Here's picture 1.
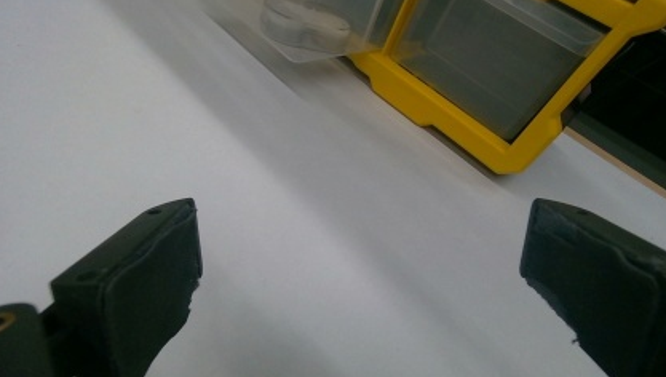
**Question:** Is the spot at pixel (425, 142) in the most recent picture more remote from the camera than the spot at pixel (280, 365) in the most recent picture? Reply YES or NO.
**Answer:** YES

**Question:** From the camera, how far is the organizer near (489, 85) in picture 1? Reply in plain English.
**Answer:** The organizer near (489, 85) in picture 1 sits about 23.5 centimeters away.

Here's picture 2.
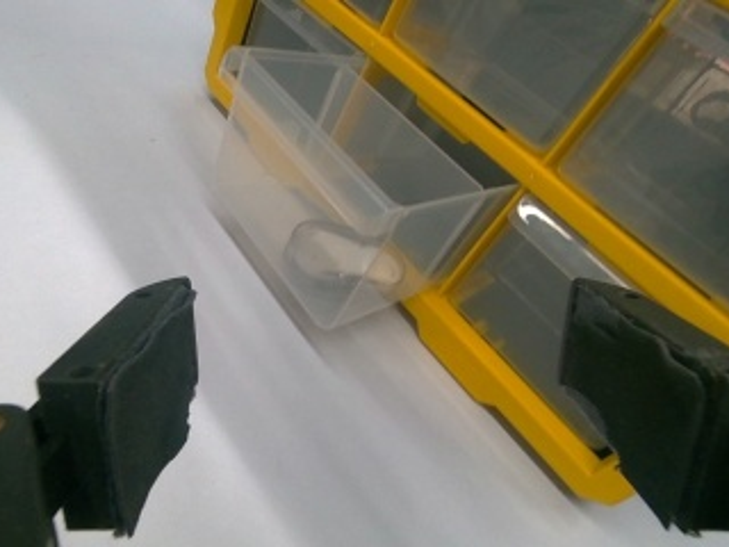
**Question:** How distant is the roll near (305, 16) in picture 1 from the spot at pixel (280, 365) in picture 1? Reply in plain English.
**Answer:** Estimated: 19.8 centimeters.

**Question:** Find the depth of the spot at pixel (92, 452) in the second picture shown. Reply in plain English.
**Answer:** That's 6.2 centimeters.

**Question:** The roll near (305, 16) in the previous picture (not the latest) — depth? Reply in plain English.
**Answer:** I'd estimate 22.0 centimeters.

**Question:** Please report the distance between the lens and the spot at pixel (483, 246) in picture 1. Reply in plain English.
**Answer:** Estimated at 19.3 centimeters.

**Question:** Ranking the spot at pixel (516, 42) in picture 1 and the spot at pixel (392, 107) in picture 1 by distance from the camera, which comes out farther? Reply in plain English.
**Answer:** Looks like the spot at pixel (392, 107) in picture 1.

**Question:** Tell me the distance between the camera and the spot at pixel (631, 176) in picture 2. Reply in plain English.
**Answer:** About 22.1 centimeters from the camera.

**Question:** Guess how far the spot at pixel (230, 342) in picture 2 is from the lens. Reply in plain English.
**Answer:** The camera is 23.4 centimeters from the spot at pixel (230, 342) in picture 2.

